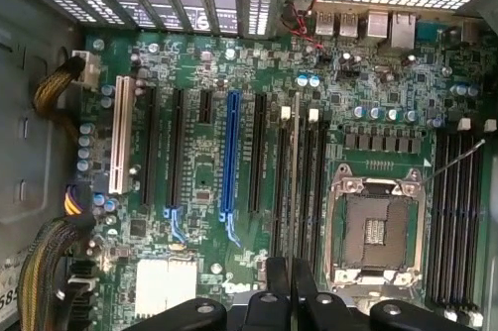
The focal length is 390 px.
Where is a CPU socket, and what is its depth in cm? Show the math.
Pixel: (378, 229)
Endpoints: (371, 285), (377, 177)
Size in the image = √((377 − 371)² + (285 − 177)²) = 108 px
True size ≈ 8.4 cm
Distance = focal length × true size ÷ size in the image = 390 × 8.4 ÷ 108 = 30.3 cm
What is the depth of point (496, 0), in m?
0.236
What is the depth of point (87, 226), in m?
0.237
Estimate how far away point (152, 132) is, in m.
0.290
